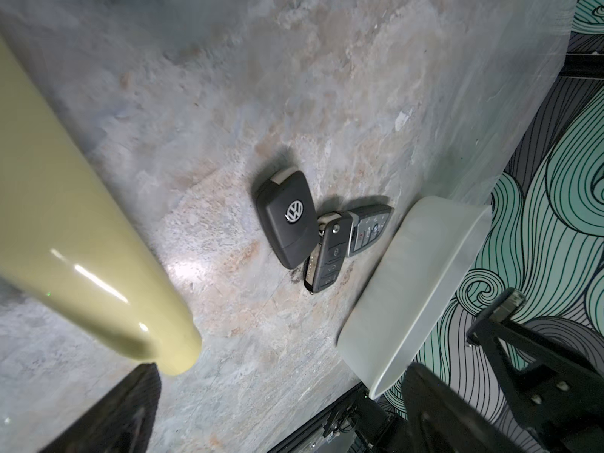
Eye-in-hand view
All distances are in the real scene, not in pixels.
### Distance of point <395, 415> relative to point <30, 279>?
0.610 m

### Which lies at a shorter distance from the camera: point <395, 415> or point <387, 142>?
Point <387, 142>

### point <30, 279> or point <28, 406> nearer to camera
Point <30, 279>

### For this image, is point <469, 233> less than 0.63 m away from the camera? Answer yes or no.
Yes

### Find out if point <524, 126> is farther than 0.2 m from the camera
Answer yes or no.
Yes

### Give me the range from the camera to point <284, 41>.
0.116 m

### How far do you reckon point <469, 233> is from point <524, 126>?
0.489 m

